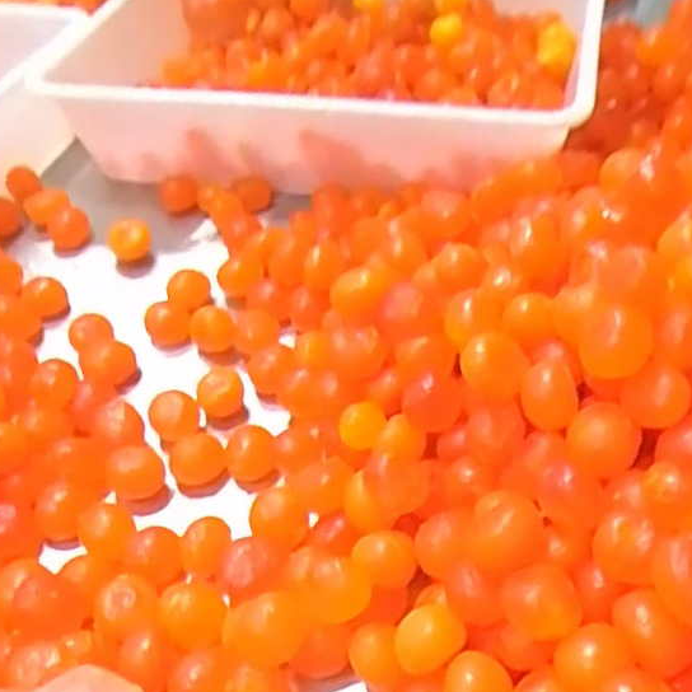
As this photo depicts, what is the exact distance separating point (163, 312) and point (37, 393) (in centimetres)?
9.8

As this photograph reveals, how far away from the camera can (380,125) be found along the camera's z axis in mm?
565

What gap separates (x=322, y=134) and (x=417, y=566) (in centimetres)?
34.0

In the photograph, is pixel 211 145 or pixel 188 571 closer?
pixel 188 571

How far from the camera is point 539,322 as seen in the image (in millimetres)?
395

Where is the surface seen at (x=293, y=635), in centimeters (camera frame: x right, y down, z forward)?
(-2.3, 12.9, 36.6)

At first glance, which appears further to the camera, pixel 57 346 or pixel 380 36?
pixel 380 36

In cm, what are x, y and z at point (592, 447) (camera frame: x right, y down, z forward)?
(10.5, 4.3, 35.0)

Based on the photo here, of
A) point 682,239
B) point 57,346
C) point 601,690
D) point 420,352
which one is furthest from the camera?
point 57,346

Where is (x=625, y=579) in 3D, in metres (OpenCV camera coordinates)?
(0.109, 0.091, 0.317)

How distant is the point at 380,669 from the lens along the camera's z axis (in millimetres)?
355

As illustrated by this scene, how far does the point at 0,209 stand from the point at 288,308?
27.1 cm

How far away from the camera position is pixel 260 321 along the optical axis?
1.745ft

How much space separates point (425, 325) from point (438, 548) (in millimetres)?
115

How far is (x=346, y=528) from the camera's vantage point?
1.353 ft

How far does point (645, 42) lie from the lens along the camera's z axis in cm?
65.6

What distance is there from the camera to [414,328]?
427 mm

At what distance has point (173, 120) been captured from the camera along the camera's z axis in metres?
0.62

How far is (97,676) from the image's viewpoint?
274 millimetres

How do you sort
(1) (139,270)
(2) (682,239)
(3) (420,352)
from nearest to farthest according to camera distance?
(2) (682,239) < (3) (420,352) < (1) (139,270)

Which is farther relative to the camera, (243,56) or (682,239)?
(243,56)

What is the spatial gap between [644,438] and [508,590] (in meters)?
0.09

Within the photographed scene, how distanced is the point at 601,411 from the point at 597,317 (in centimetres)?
4.1
